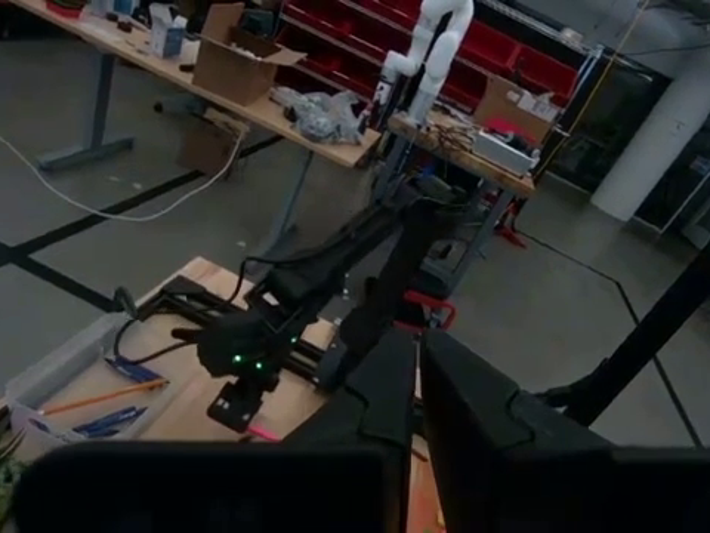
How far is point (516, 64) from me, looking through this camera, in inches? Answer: Approx. 147.5 in
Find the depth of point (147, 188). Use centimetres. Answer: Approx. 292.1 cm
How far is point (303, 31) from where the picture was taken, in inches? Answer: Approx. 162.7 in
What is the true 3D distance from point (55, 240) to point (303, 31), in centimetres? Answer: Approx. 282.6 cm
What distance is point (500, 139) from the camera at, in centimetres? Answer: Approx. 227.5 cm
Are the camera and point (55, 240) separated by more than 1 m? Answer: Yes
